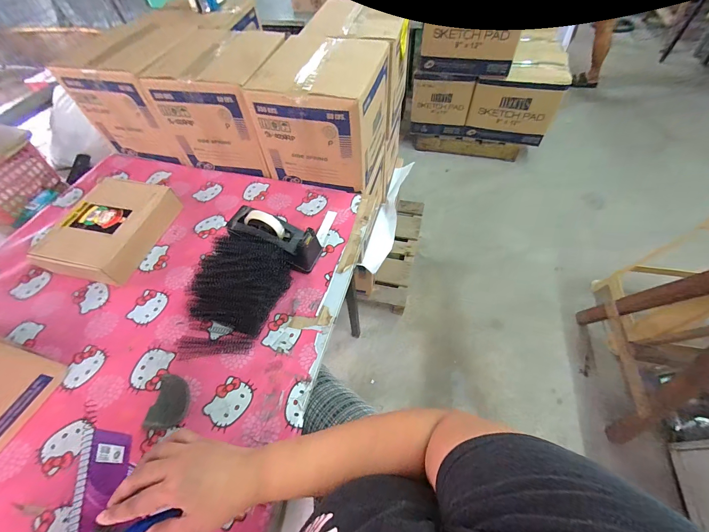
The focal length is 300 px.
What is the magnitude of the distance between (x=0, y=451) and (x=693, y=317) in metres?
1.755

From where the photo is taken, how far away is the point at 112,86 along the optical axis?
2.547 feet

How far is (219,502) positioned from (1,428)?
50.4cm

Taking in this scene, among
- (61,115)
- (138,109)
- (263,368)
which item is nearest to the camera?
(263,368)

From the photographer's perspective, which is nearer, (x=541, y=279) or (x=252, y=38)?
(x=252, y=38)

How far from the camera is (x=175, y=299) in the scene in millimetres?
679

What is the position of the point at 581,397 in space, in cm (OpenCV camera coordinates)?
(89.8, 52.1, 118.3)

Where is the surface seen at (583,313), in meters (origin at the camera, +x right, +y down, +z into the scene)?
(0.992, 0.204, 1.298)

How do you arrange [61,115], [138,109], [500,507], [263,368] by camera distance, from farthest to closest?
[61,115] → [138,109] → [263,368] → [500,507]

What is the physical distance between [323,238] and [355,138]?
9.82 inches

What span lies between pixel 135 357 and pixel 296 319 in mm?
325

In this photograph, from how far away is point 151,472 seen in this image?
0.306 m

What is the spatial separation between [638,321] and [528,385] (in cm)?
47.7

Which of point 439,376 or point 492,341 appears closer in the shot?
point 439,376

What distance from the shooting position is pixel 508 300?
1431 mm

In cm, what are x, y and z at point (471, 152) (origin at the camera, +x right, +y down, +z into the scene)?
(74.7, -72.7, 191.2)

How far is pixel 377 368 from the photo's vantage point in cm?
125.1

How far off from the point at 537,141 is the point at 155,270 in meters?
1.958

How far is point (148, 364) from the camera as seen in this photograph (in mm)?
593

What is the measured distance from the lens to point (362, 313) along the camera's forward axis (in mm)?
1367

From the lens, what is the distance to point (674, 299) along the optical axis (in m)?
0.890

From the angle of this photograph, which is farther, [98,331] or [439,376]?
[439,376]

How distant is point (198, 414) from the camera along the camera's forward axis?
1.753 feet
